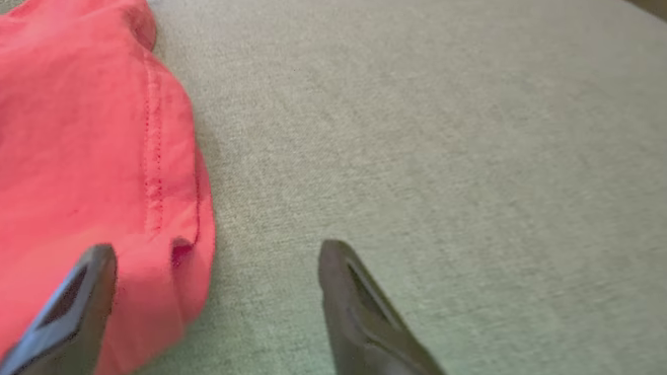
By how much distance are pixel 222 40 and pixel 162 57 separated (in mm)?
33

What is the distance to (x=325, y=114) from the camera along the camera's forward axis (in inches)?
8.28

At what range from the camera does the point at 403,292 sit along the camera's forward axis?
15.3 centimetres

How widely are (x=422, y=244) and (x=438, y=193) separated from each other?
0.083ft

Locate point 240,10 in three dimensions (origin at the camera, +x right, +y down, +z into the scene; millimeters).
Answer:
(-52, -99, 283)

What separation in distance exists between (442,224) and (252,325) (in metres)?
0.072

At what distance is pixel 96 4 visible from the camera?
235 millimetres

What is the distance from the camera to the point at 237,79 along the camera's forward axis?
22.4 centimetres

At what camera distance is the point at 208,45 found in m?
0.247

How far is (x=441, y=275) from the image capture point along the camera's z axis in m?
0.160

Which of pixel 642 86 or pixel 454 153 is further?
pixel 642 86

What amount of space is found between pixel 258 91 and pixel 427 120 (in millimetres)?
69

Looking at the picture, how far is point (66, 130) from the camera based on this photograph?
0.163 metres

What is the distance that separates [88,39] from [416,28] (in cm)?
16.3

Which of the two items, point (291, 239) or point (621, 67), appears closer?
point (291, 239)

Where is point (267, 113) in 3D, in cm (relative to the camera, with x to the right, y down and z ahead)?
(-2.7, -3.1, 20.7)

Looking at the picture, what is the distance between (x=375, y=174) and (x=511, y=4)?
0.576 ft

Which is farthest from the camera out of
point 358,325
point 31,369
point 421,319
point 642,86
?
point 642,86

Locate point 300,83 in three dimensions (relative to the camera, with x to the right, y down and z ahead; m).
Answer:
(-0.015, -0.045, 0.225)

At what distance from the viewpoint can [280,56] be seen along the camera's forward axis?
242 mm

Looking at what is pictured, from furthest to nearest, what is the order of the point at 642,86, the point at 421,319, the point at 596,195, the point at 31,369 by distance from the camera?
the point at 642,86 > the point at 596,195 > the point at 421,319 > the point at 31,369

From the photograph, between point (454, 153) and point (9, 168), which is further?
point (454, 153)

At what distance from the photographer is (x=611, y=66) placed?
265mm
